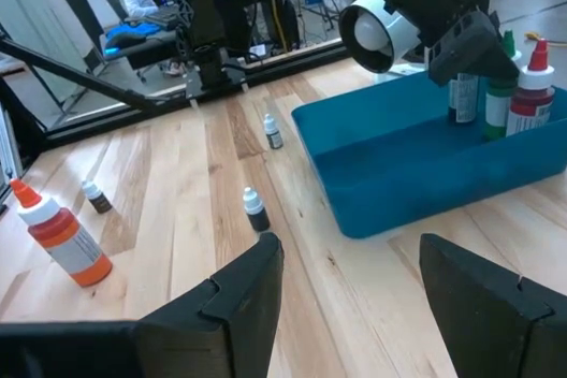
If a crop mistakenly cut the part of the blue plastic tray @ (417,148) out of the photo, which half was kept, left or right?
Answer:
Left
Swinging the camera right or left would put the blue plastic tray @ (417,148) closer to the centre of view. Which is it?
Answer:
Right
